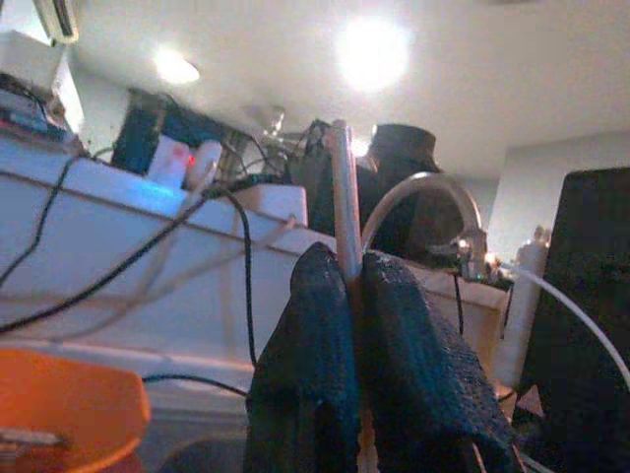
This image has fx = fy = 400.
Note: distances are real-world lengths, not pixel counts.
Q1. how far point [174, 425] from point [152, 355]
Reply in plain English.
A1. Measured point to point, point [174, 425] and point [152, 355] are 10.0 cm apart.

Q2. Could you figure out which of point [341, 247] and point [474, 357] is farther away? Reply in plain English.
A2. Comparing point [474, 357] and point [341, 247], the more distant object is point [341, 247].

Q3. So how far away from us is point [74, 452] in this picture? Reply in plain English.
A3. By my estimate, point [74, 452] is 28.1 cm from the camera.

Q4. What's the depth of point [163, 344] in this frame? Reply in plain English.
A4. The z-distance from the camera to point [163, 344] is 48.4 cm.

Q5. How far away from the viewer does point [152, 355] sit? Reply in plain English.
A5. Along the camera's viewing axis, point [152, 355] is 47.4 cm out.

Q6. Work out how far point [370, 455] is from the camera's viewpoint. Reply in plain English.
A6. Point [370, 455] appears at a camera distance of 7.5 cm.

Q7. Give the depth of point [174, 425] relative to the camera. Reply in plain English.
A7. Point [174, 425] sits 40.7 cm from the camera.

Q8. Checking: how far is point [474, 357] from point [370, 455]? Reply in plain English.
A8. Point [370, 455] lies at a distance from point [474, 357] of about 2.9 cm.

